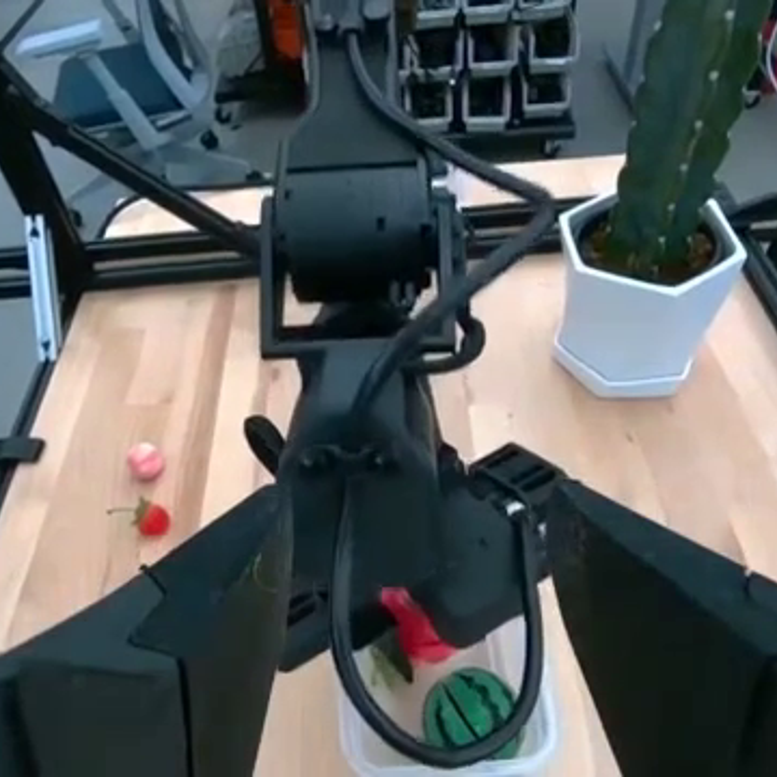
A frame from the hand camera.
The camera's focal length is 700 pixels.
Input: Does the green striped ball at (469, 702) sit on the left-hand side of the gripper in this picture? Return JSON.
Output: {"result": false}
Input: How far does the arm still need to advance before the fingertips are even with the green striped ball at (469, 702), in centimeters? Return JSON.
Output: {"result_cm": 22.7}
